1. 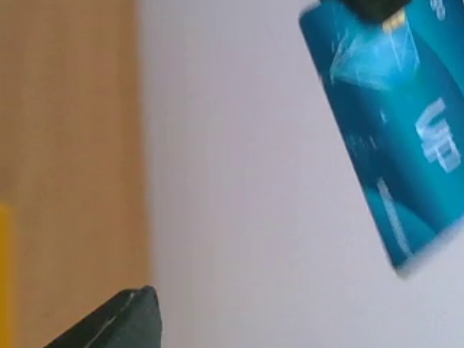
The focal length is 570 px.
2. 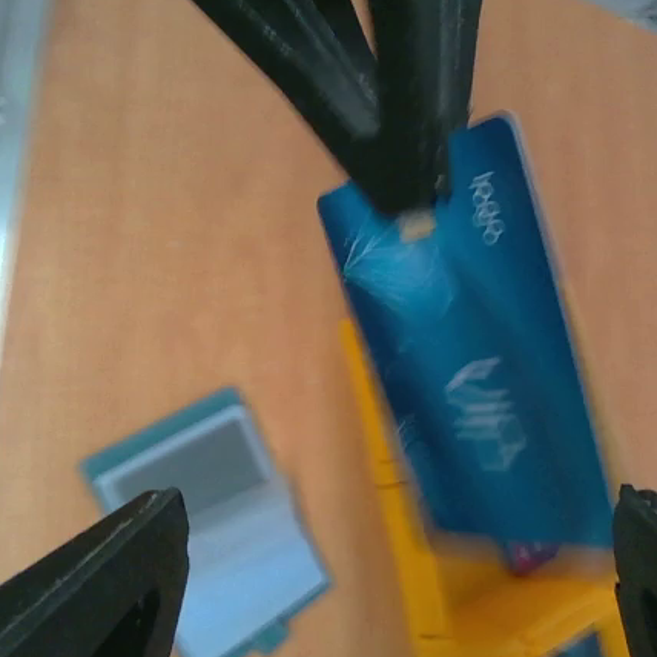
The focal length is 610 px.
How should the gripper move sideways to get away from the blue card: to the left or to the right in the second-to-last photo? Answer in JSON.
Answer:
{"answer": "left"}
